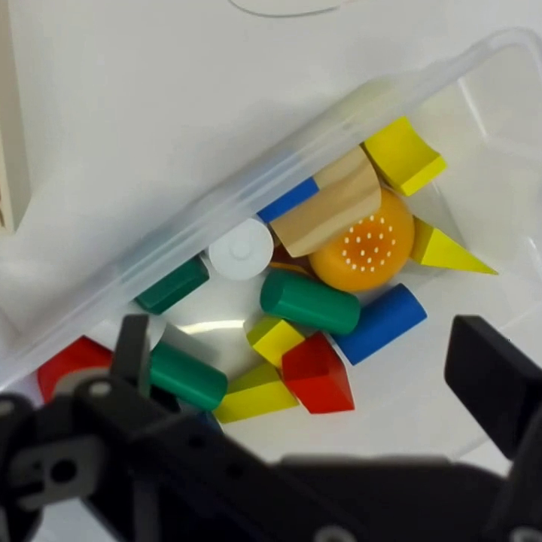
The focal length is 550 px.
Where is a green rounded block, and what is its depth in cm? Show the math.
Pixel: (297, 299)
Opposite edges: (262, 287), (358, 317)
Apparent span = √((358 − 262)² + (317 − 287)²) = 101 px
True span ≈ 6.7 cm
Depth = focal length × true span ÷ apparent span = 550 × 6.7 ÷ 101 = 36.5 cm
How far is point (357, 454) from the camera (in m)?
0.445
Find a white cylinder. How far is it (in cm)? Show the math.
Pixel: (240, 253)
Opposite edges: (217, 271), (270, 233)
Apparent span = √((270 − 217)² + (271 − 233)²) = 65 px
True span ≈ 3.7 cm
Depth = focal length × true span ÷ apparent span = 550 × 3.7 ÷ 65 = 31.3 cm
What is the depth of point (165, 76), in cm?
32.2
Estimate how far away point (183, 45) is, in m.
0.316
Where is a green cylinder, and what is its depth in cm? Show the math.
Pixel: (180, 373)
Opposite edges: (176, 396), (195, 359)
Apparent span = √((195 − 176)² + (396 − 359)²) = 42 px
True span ≈ 2.8 cm
Depth = focal length × true span ÷ apparent span = 550 × 2.8 ÷ 42 = 36.7 cm
